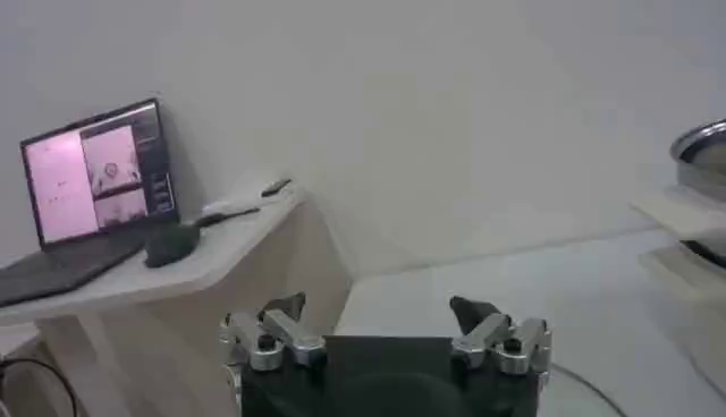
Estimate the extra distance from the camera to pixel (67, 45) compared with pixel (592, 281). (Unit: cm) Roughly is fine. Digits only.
22
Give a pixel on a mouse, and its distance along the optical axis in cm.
(170, 240), 51 centimeters
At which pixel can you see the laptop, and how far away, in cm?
(98, 170), 79 centimeters
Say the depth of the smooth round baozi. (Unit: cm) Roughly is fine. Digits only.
No smooth round baozi visible.
